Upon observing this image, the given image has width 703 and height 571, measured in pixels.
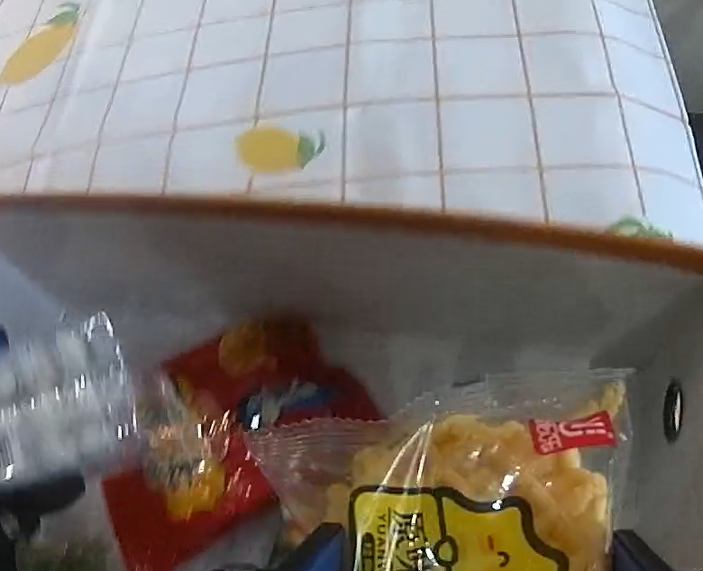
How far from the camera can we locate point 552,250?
19.4 centimetres

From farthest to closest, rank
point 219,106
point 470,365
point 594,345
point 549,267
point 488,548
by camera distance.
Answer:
1. point 219,106
2. point 470,365
3. point 594,345
4. point 549,267
5. point 488,548

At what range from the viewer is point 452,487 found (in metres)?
0.131

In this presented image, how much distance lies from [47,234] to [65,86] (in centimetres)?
21.3

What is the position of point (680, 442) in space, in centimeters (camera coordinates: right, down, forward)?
(11.3, 5.3, 21.0)

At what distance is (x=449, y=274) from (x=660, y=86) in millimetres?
229

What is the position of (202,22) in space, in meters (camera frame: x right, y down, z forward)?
(-0.101, -0.172, 0.411)

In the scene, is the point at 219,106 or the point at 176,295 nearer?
the point at 176,295

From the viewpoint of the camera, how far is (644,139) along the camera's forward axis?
334 millimetres

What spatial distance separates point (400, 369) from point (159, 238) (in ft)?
0.384

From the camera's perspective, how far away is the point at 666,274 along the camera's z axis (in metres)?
0.191

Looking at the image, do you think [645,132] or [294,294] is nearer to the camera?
[294,294]

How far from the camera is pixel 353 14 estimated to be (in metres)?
0.391

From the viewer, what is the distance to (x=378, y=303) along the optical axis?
0.257 m

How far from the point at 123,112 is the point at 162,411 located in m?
0.207

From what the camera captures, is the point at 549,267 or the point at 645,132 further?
the point at 645,132

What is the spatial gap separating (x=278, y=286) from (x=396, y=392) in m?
0.071

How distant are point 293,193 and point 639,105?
193 millimetres

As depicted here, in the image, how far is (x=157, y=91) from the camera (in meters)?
0.390

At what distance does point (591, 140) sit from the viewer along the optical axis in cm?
33.2

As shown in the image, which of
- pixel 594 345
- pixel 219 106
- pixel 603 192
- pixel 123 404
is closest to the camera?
pixel 123 404

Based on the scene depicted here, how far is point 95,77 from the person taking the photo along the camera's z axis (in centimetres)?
40.8

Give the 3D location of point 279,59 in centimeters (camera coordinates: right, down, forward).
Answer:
(-4.5, -13.3, 38.4)
